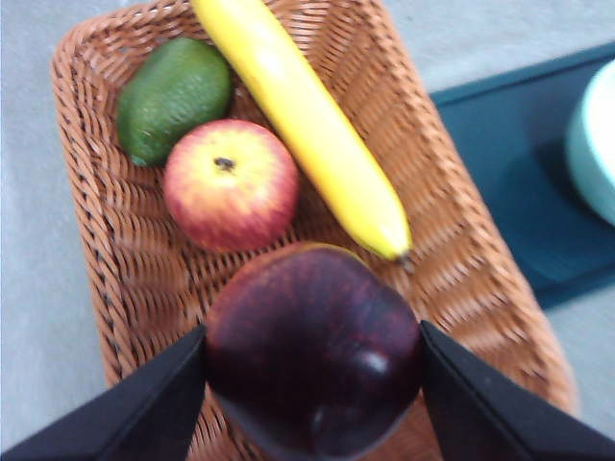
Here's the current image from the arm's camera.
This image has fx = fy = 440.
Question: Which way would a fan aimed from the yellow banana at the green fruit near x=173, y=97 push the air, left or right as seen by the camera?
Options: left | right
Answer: left

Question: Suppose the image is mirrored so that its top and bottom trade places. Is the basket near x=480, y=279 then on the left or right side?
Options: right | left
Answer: right

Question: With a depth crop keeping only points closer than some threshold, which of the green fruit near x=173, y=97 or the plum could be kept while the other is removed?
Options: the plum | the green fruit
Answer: the plum

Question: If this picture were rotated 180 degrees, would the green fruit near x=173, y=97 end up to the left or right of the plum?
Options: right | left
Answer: right

